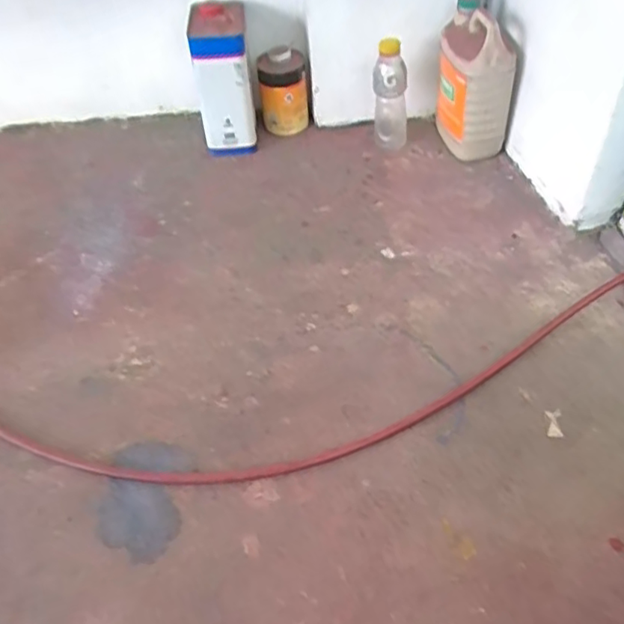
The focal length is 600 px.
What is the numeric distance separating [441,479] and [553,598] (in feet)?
0.559

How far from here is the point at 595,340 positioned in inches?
34.23

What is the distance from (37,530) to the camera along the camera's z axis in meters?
0.725

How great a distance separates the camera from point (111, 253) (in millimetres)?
1105

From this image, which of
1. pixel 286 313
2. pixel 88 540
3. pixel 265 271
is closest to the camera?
pixel 88 540

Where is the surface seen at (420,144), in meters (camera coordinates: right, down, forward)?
(0.232, -0.359, 1.287)

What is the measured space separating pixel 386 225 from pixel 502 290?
24.0 cm

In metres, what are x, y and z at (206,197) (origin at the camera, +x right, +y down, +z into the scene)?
(-0.209, -0.229, 1.191)

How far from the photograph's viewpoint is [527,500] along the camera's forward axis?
27.89 inches

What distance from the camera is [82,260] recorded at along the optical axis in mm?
1086

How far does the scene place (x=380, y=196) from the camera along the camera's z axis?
1140 millimetres

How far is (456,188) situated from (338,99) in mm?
351

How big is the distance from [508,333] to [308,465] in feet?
1.181

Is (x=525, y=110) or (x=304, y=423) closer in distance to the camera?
(x=304, y=423)

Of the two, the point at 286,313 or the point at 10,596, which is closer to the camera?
the point at 10,596

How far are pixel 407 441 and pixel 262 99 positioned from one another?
0.880 metres

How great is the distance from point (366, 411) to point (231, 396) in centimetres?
19.0

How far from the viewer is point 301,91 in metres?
1.315

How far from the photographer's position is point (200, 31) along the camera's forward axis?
121.0 cm

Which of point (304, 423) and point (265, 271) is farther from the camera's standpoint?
point (265, 271)

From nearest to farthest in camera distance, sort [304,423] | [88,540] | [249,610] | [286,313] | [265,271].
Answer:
[249,610]
[88,540]
[304,423]
[286,313]
[265,271]

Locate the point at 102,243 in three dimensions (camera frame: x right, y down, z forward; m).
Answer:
(-0.397, -0.129, 1.132)

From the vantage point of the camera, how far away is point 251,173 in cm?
120.9
